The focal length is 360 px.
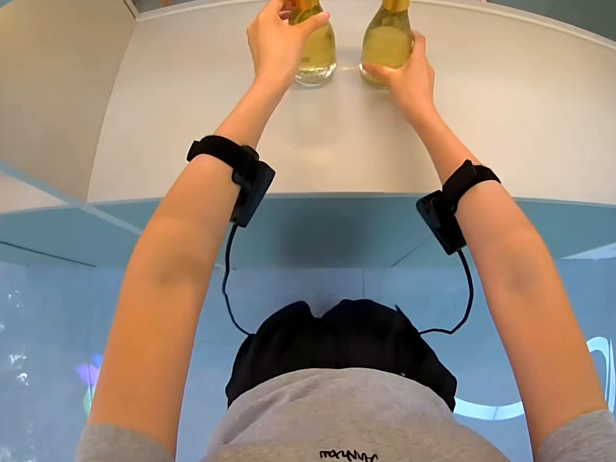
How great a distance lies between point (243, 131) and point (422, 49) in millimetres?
260

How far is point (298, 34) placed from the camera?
1.137ft

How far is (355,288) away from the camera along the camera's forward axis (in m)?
1.32

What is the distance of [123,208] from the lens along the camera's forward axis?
19.10 inches

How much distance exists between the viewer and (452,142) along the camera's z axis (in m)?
0.34

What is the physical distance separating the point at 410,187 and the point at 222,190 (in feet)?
0.91

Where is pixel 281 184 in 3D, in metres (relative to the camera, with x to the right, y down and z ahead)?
(-0.035, -0.062, 0.471)

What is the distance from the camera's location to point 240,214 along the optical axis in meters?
0.36

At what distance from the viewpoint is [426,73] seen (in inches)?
15.47

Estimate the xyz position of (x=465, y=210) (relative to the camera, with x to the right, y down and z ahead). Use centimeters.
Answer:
(14.7, -2.0, 31.2)

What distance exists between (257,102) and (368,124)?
20.7 centimetres

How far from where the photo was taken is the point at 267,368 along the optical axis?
393mm

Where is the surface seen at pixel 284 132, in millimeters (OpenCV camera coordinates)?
(-33, -137, 482)

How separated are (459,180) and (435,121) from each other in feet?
0.27

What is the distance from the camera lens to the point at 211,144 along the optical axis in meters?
0.30

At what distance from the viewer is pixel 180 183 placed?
0.906 feet

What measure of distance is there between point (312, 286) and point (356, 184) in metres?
0.91
